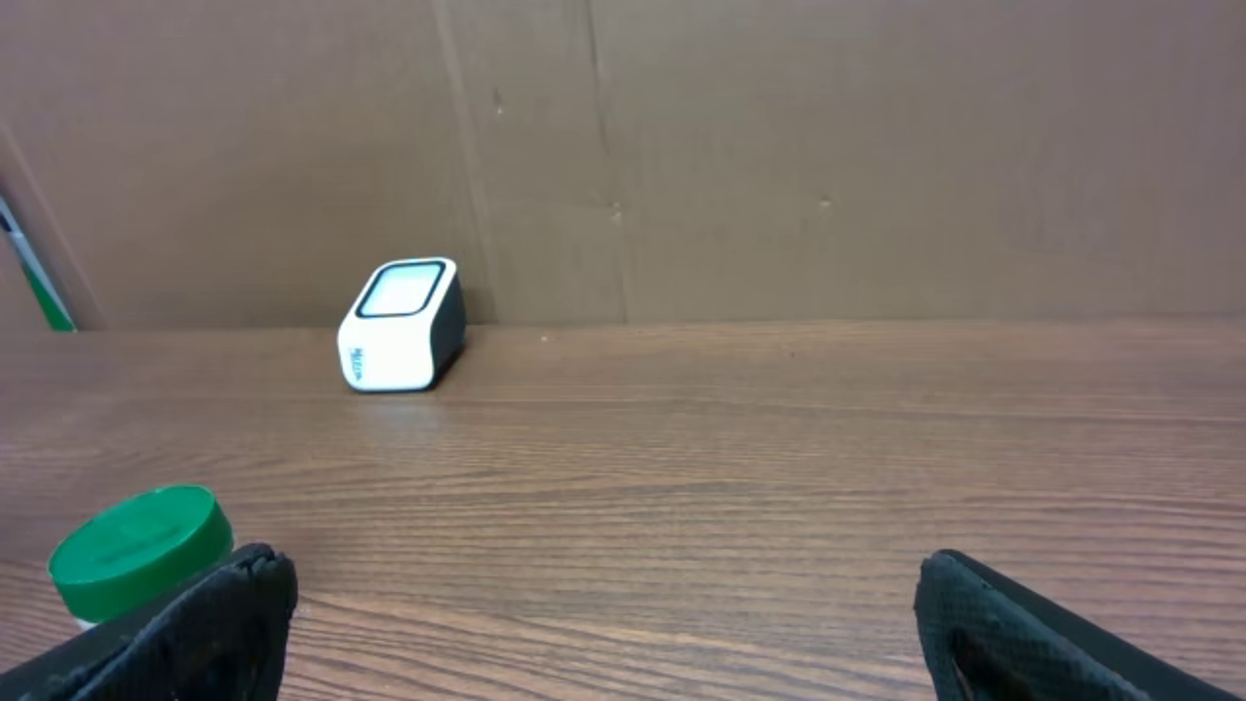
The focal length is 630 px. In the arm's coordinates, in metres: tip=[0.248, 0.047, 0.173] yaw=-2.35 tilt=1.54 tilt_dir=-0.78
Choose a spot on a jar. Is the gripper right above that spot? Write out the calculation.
Jar: pixel (135, 552)
Where the gripper would land: below the picture
Error right in the picture ≈ -0.227 m
Error up in the picture ≈ 0.137 m
Picture right, in the arm's axes = (cos(yaw), sin(yaw)) = (cos(-2.35), sin(-2.35)) = (-0.703, -0.711)
Picture up, in the arm's axes = (-sin(yaw), cos(yaw)) = (0.711, -0.703)
Move = error right × picture right + error up × picture up = -0.227 × (-0.703, -0.711) + 0.137 × (0.711, -0.703) = (0.257, 0.065) m
New position = tip + move = (0.248, 0.047) + (0.257, 0.065) = (0.505, 0.112) m
Length of the move = √(0.257² + 0.065²) = 0.265 m
Lined up (within 0.02 m)? 0.265 ≥ 0.02, so no
